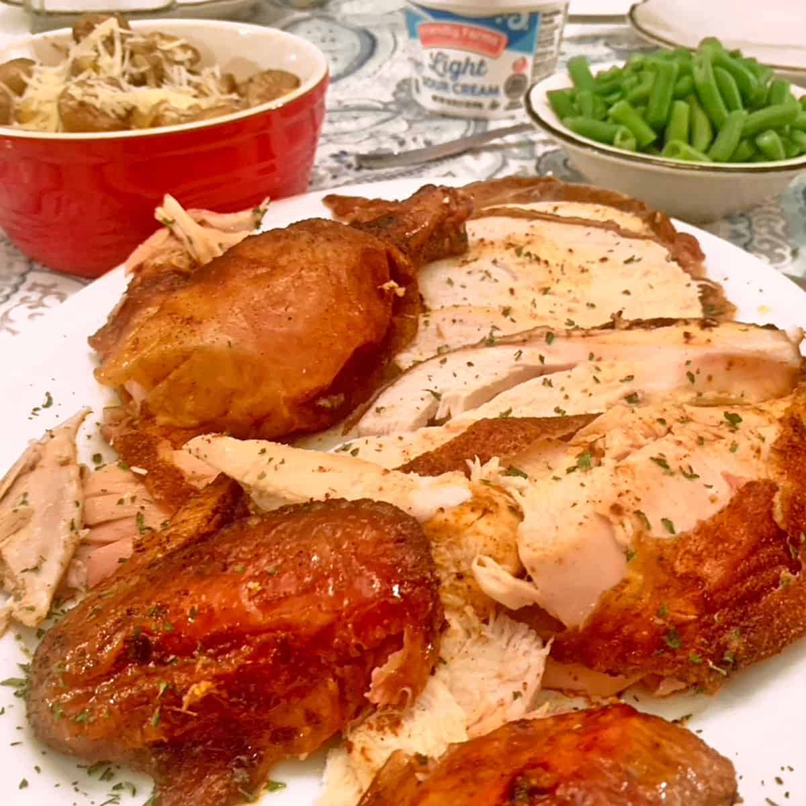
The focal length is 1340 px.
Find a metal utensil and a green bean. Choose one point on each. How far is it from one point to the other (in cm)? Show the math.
Metal utensil: at (436, 149), depth ≈ 71.6 cm
Green bean: at (708, 89), depth ≈ 65.0 cm
Offset across the image ≈ 13.1 cm
Depth offset = 71.6 - 65.0 = 6.6 cm
Distance = √(offset across the image² + depth offset²) = √(13.1² + 6.6²) = 14.7 cm
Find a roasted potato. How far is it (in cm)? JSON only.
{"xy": [89, 110], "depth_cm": 58.4}
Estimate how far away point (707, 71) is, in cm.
65.8
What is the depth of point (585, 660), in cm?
42.9
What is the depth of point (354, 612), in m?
0.41
